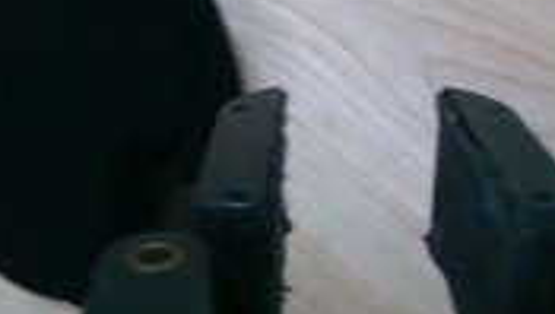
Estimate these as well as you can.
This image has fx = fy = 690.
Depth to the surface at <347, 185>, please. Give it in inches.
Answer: The depth is 6.2 inches.
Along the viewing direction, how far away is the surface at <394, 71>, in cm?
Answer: The depth is 16.1 centimetres.
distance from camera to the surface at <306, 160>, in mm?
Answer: I'd say 160 millimetres.
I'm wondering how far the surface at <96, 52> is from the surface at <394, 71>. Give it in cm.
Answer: Best guess: 7.5 centimetres.
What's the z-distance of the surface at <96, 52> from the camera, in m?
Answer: The surface at <96, 52> sits about 0.176 metres away.
